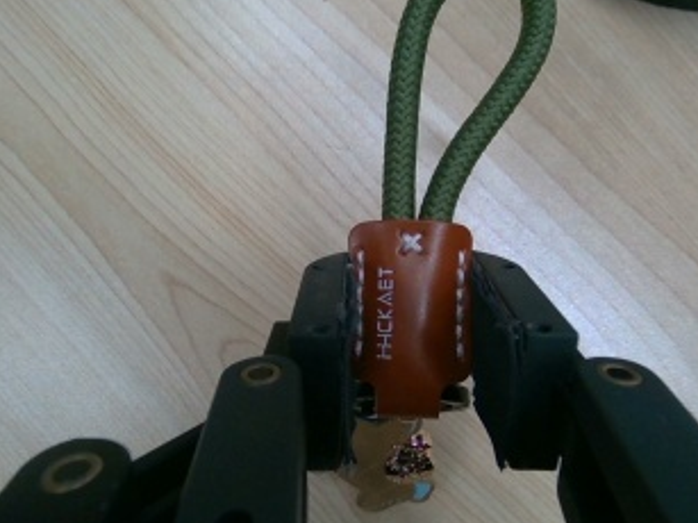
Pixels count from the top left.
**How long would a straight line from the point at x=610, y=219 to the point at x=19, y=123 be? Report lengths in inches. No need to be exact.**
~8 inches

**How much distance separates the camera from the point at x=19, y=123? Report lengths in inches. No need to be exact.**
~7 inches

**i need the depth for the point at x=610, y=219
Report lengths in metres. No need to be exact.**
~0.17 metres

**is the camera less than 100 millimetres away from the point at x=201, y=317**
No

